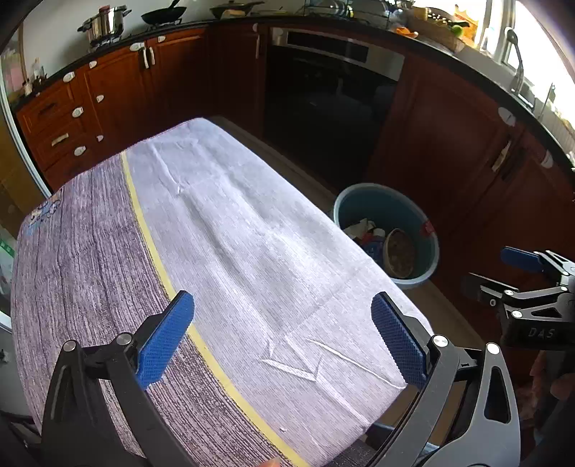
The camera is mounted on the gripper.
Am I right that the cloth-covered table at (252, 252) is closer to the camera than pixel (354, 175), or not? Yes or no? yes
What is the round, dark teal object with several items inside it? A tub or basin
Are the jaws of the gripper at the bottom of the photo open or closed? The jaws are open.
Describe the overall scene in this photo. This is a kitchen with dark reddish-brown cabinets, a black countertop along the walls and a table in the middle covered in pale and darker grey material. Black robotic grippers reach in from the bottom edge, and another black device shows at the right. Pots and pans sit on the counter at the back, and a round tub stands beyond the table.
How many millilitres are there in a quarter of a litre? There are 250 millilitres in a quarter of a litre.
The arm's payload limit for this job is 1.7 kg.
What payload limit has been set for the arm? 1.7 kg
